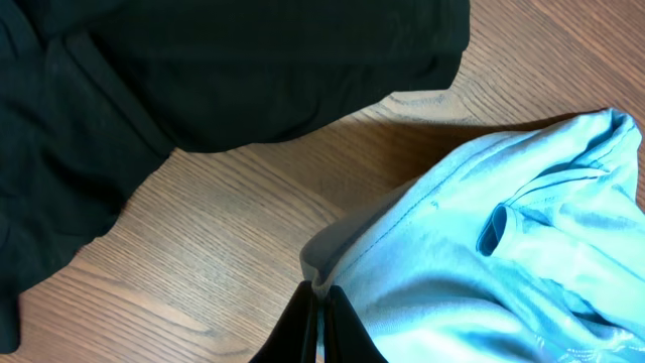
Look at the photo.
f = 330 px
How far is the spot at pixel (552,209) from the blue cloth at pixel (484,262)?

About 63 millimeters

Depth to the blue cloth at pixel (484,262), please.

About 248 millimeters

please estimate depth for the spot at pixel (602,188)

About 244 millimeters

